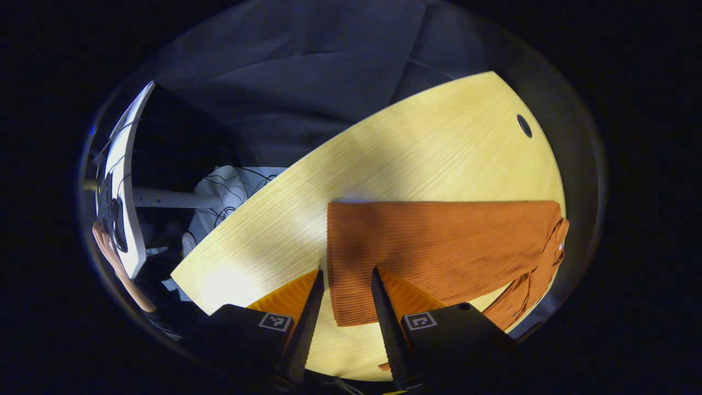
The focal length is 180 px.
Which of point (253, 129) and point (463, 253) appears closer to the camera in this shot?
point (463, 253)

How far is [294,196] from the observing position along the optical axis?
13.1 cm

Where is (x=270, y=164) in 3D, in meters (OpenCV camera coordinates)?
(-0.469, -0.250, 0.958)

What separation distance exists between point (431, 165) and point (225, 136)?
3.353 ft

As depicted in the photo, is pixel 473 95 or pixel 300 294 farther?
pixel 473 95

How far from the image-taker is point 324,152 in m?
0.134

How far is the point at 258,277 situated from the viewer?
4.97 inches

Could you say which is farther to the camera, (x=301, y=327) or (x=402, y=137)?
(x=402, y=137)

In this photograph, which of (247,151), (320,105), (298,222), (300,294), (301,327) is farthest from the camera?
(247,151)

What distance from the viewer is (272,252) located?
5.06 inches

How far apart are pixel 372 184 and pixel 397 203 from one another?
27 millimetres

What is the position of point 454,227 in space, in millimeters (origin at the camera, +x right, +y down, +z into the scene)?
(100, 28, 142)

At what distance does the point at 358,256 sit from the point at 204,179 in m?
1.164

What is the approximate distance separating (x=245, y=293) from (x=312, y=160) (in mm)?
153

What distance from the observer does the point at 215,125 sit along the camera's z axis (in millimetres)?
599

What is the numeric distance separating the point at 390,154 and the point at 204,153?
108.6cm

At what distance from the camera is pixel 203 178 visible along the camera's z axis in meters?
0.814

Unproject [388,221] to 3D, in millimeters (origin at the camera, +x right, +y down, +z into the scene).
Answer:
(31, 18, 135)

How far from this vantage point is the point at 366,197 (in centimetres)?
13.6

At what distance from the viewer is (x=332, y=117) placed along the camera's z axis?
0.669 m

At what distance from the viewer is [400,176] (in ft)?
0.456

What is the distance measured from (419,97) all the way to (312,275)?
215mm

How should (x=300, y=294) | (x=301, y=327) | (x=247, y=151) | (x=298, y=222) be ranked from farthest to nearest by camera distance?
(x=247, y=151) → (x=298, y=222) → (x=300, y=294) → (x=301, y=327)
